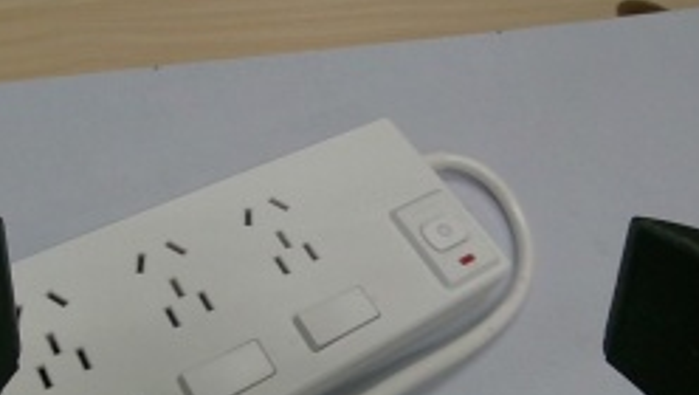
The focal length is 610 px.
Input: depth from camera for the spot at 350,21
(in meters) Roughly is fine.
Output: 0.38 meters.
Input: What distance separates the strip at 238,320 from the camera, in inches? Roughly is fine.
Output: 8 inches.
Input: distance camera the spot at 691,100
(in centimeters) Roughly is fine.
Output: 37 centimeters.
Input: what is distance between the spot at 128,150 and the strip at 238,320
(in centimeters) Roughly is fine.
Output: 10 centimeters.
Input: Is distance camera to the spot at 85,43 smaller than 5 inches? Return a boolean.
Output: False
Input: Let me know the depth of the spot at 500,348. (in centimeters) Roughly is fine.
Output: 25 centimeters.
